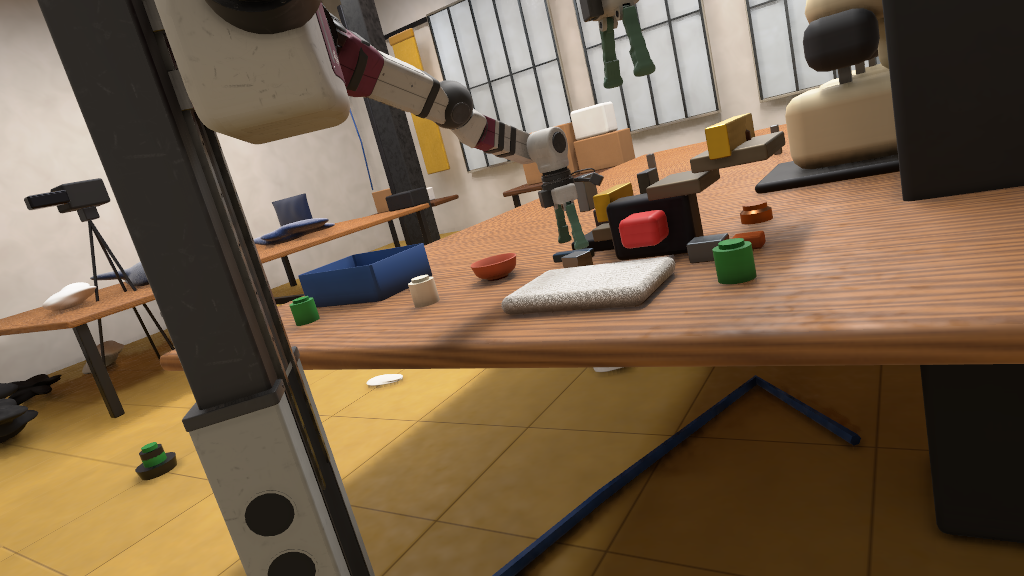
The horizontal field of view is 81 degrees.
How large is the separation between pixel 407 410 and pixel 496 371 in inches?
19.69

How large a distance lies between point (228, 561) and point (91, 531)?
0.93 m

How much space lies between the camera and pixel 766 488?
1.69 metres

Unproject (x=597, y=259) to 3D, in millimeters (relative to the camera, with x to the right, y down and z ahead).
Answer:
(198, -66, 1398)

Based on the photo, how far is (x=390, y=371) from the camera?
140.37 inches

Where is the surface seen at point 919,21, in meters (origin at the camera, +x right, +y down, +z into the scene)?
(0.744, -0.486, 1.100)

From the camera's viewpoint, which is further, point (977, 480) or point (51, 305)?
point (51, 305)

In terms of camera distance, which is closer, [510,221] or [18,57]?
[510,221]

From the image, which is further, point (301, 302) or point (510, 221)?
point (510, 221)

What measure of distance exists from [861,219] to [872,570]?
78.3 cm

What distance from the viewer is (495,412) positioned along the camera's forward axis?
8.634ft

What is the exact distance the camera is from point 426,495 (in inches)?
82.82

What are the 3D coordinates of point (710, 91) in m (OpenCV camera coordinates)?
(2.364, -2.341, 7.182)

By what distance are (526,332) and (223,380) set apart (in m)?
0.47

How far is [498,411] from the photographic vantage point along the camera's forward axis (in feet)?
8.64

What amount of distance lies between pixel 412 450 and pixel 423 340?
1.51 meters

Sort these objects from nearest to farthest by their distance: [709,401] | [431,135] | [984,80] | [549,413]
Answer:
[984,80] → [709,401] → [549,413] → [431,135]

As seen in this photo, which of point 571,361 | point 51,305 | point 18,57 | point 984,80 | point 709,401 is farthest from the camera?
point 18,57

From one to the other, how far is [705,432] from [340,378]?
2.36 meters

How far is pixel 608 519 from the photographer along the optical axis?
172.7 centimetres

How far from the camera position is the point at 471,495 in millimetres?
2031

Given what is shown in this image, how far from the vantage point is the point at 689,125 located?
296.36 inches

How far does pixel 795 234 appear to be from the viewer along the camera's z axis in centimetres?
117.0
